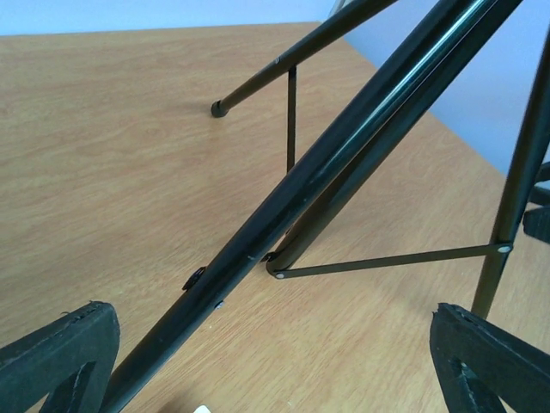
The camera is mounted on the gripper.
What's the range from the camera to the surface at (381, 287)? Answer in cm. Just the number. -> 32.9
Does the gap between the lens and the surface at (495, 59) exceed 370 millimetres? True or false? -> true
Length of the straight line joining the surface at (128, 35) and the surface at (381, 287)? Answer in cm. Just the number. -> 42.8
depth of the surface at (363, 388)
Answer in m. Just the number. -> 0.261
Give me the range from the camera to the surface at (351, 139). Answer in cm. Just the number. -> 11.0
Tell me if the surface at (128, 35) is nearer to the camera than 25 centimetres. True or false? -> false
